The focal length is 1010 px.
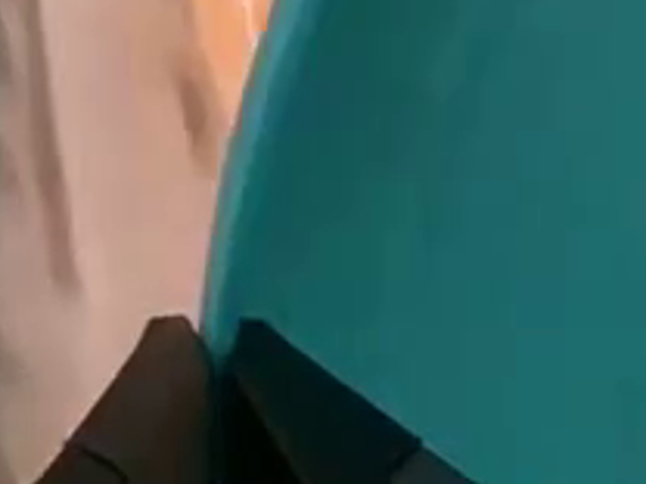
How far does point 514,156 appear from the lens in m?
0.125

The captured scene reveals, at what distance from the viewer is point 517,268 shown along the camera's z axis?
0.129 metres

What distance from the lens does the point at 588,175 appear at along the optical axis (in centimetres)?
12.9

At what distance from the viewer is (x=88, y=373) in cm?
33.6

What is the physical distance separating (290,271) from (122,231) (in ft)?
0.764

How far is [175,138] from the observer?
1.123 ft

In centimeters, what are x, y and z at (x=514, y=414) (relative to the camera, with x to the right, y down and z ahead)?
(2.3, 2.1, 13.4)

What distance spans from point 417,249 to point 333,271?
0.036 feet

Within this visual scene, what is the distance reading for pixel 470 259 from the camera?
12.7 cm

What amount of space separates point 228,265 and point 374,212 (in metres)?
0.020

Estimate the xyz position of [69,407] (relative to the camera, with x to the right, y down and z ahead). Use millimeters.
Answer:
(-87, 57, 336)

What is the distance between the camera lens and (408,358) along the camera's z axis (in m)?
0.127

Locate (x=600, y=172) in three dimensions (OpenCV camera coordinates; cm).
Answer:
(3.2, -0.9, 12.9)

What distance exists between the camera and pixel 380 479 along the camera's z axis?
0.238 ft

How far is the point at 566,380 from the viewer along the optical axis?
135 millimetres

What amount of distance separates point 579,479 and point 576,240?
0.105 feet
